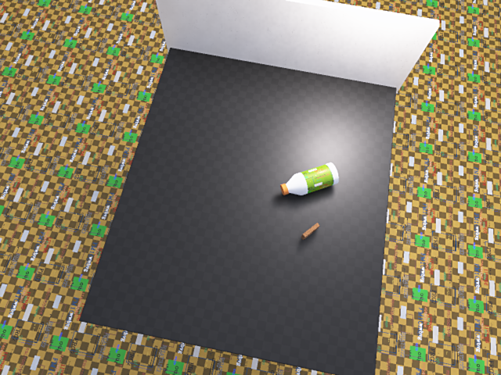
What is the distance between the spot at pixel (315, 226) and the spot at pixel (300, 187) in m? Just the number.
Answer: 0.114
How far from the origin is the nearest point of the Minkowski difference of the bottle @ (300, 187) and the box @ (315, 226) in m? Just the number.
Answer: 0.089
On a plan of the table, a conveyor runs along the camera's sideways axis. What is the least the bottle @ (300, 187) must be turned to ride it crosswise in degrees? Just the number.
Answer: 66
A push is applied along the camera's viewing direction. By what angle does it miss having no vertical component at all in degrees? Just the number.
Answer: 69
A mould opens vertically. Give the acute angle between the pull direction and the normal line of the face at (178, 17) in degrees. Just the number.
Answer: 90
